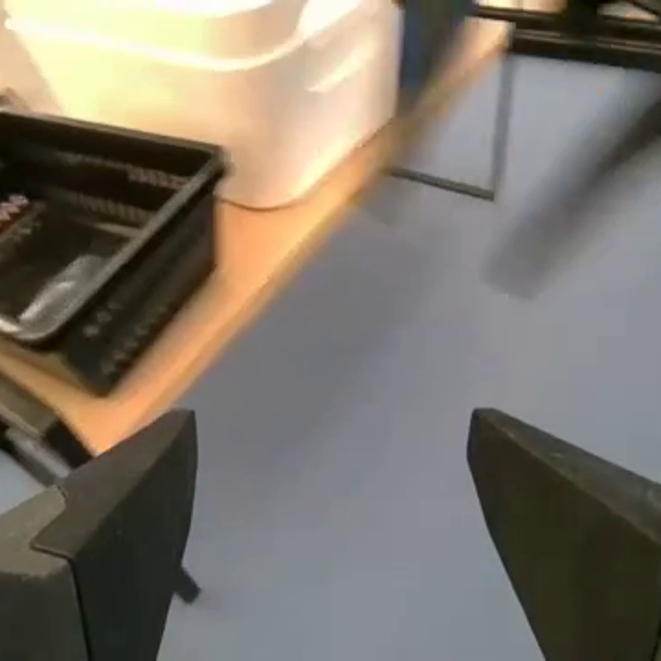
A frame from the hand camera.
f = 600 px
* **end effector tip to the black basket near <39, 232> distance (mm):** 266
